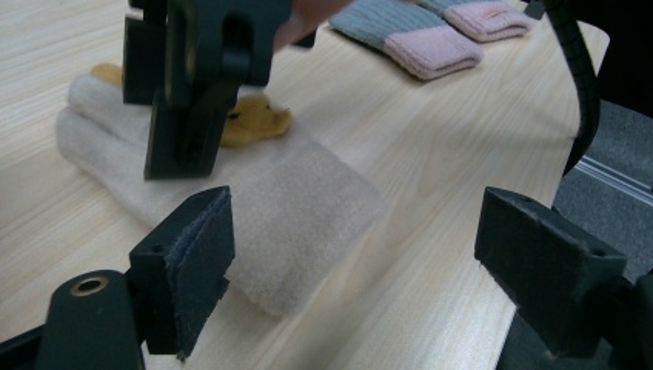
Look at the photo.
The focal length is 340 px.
viewer distance to the spot at pixel (487, 70)	29.6 cm
distance from camera to the spot at pixel (105, 111)	18.4 cm
the spot at pixel (322, 94) camera distance	25.4 cm
sensor-to-spot at pixel (33, 302) distance	14.5 cm
